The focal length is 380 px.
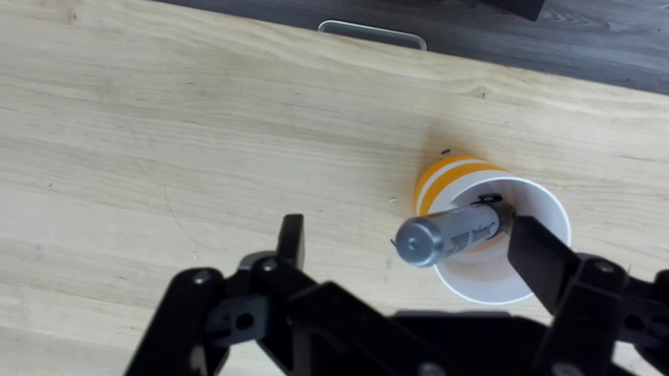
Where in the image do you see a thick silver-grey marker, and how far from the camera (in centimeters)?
(462, 230), 17.2 centimeters

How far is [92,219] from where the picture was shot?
298mm

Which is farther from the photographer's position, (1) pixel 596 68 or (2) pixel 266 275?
(1) pixel 596 68

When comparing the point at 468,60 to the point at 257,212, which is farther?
the point at 257,212

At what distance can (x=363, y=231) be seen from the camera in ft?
0.959

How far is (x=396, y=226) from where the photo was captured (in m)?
0.290

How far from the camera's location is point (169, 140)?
0.279 m

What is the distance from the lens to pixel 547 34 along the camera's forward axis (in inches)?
42.29

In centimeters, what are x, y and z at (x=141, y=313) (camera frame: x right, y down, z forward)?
(-16.2, 10.3, 31.8)

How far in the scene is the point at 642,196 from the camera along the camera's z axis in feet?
0.911

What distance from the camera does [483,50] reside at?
1.101 m

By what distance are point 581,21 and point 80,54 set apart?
1.224 metres

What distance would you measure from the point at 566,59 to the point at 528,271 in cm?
118.5

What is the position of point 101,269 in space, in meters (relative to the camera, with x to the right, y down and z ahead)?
(-0.190, 0.065, 0.309)

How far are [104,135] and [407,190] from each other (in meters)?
0.225

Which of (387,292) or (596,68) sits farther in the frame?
(596,68)

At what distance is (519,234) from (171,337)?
0.130 metres

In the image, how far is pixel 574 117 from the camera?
0.265m
